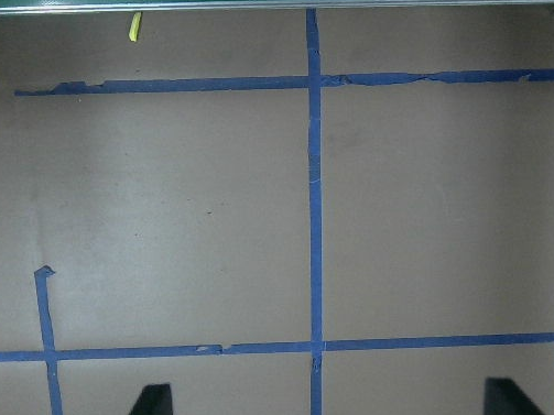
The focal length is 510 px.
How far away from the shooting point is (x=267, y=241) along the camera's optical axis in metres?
0.461

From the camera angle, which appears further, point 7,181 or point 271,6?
point 7,181

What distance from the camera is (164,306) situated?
18.62 inches

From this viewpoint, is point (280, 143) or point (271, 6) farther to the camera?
point (280, 143)

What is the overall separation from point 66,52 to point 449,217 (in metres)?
0.361

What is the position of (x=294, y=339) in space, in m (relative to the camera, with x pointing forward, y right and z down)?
(0.480, 0.017, 0.125)

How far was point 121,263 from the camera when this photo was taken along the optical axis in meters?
0.465

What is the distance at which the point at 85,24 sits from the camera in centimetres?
42.4

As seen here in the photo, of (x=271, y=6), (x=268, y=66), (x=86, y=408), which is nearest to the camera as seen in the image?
(x=271, y=6)

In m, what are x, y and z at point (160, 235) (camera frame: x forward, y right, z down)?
(0.460, -0.105, 0.025)

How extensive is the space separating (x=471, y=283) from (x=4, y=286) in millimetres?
429

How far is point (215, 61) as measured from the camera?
0.430 m

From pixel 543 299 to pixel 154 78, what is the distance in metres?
0.407

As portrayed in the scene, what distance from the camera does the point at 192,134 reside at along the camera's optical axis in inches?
17.41

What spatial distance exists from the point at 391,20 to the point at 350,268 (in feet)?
0.717

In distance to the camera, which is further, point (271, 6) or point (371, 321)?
point (371, 321)

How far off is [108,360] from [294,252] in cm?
20.4

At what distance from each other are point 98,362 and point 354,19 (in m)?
0.387

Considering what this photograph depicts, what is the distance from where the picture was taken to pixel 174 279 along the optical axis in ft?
1.535

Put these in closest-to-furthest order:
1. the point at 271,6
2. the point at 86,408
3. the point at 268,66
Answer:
the point at 271,6
the point at 268,66
the point at 86,408

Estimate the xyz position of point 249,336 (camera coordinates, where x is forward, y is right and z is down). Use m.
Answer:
(0.480, -0.026, 0.121)

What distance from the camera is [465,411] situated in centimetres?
49.6

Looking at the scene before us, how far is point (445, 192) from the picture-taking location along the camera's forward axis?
1.489ft
